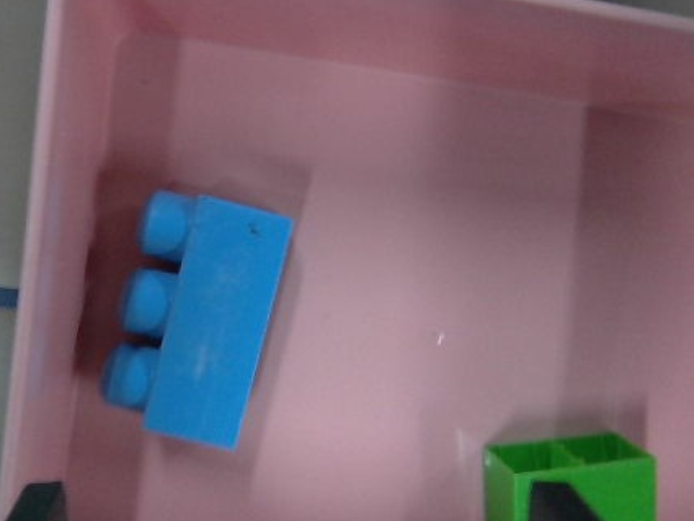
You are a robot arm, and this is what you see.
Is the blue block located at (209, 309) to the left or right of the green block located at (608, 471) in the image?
Left.
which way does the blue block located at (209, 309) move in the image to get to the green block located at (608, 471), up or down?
Down.
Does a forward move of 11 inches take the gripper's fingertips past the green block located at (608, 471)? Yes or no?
Yes.
